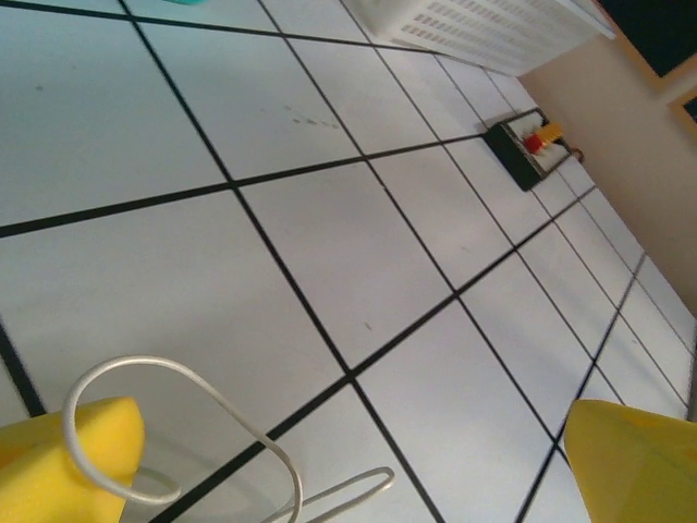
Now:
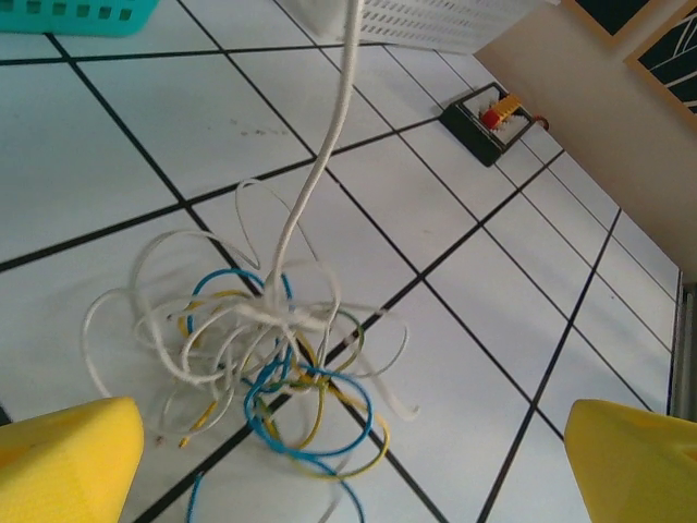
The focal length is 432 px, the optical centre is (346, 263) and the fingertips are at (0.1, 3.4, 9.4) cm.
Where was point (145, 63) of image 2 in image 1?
[205, 35]
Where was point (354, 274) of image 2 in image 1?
[393, 282]
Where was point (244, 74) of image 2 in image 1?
[301, 62]
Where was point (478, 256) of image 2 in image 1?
[511, 281]
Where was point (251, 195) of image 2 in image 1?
[298, 185]
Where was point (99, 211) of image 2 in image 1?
[147, 180]
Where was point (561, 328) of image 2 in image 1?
[586, 367]
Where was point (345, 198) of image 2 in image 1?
[389, 203]
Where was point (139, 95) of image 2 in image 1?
[198, 66]
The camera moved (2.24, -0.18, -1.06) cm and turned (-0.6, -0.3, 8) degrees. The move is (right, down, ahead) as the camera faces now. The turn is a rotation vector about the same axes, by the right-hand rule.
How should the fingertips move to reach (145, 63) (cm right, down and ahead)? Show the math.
Match in image 1: (205, 35)
Lens distortion: small
With the camera's turn undone = (205, 35) rotated by (0.6, 0.3, -8) degrees = (176, 51)
Shift in x = 176 - 145 = 31 px
Pixels from centre = 176 - 346 = -170 px
Depth = (focal length * move right - pixels from centre * move ahead) / shift = (432 * 2.24 - (-170) * (-1.06)) / 31 = (967.68 - 180.2) / 31 = 787.48 / 31 = 25.4 cm
Right of the camera ≈ -12.0 cm
Down from the camera ≈ -11.9 cm
Offset = (right, down, depth) - fingertips = (-12.0, -11.9, 25.4) - (0.1, 3.4, 9.4) = (-12.1, -15.3, 16.0) cm
Would closing now pinch that exact spot? no
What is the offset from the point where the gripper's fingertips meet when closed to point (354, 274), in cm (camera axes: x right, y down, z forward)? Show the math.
Match in image 1: (393, 282)
Lens distortion: small
With the camera's turn undone = (393, 282) rotated by (0.6, 0.3, -8) degrees = (397, 271)
Shift in x = 397 - 354 = 43 px
Pixels from centre = 397 - 346 = 51 px
Depth = (focal length * move right - pixels from centre * move ahead) / shift = (432 * 2.24 - 51 * (-1.06)) / 43 = (967.68 - (-54.06)) / 43 = 1021.74 / 43 = 23.8 cm
Right of the camera = (x - centre x) * depth / focal length = (354 - 346) * 23.8 / 432 = 0.4 cm
Down from the camera = (y - centre y) * depth / focal length = (274 - 263) * 23.8 / 432 = 0.6 cm
Offset = (right, down, depth) - fingertips = (0.4, 0.6, 23.8) - (0.1, 3.4, 9.4) = (0.3, -2.8, 14.4) cm
Would closing now pinch that exact spot? no
